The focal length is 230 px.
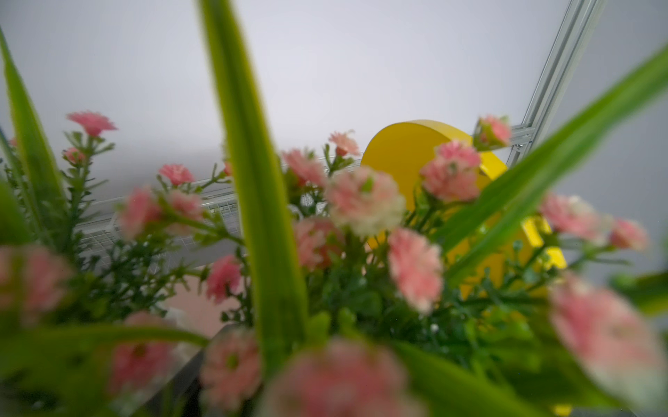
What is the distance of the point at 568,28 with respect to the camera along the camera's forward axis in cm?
41.6

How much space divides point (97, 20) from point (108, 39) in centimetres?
1.7

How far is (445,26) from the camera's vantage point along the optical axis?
38.2 centimetres

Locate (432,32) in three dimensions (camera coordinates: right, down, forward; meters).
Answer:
(0.159, -0.265, 0.382)

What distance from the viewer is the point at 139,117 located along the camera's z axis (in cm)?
32.5

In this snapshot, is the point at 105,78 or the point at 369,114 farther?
the point at 369,114

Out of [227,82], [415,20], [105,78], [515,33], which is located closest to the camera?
[227,82]

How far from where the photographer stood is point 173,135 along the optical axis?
34.9cm

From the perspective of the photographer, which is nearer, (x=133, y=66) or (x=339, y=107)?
(x=133, y=66)

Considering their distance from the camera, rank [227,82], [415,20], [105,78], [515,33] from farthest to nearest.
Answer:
[515,33], [415,20], [105,78], [227,82]

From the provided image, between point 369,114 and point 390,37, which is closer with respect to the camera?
point 390,37

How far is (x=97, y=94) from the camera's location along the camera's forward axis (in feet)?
0.985

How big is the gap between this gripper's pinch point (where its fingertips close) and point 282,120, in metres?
0.357

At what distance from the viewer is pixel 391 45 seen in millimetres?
377

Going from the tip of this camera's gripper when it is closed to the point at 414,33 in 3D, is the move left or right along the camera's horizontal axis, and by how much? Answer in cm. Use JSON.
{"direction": "right", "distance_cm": 12.6}

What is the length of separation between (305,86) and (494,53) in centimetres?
35.3

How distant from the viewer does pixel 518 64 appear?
0.449 meters

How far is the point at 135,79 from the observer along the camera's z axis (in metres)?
0.303

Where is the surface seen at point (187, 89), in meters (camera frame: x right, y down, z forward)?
(-0.206, -0.151, 0.324)

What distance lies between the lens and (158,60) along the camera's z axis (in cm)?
30.0

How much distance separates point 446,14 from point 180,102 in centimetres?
42.8

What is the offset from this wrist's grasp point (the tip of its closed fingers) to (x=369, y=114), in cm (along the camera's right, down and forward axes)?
(6.2, -20.6, 33.1)

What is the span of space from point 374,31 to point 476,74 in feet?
0.725

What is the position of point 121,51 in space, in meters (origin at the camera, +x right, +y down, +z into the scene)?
(-0.264, -0.178, 0.287)

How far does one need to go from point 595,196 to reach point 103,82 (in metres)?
0.861

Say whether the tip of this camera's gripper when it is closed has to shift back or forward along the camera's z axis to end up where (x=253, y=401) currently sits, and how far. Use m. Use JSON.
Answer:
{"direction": "back", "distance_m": 0.036}

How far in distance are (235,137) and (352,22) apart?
14.98 inches
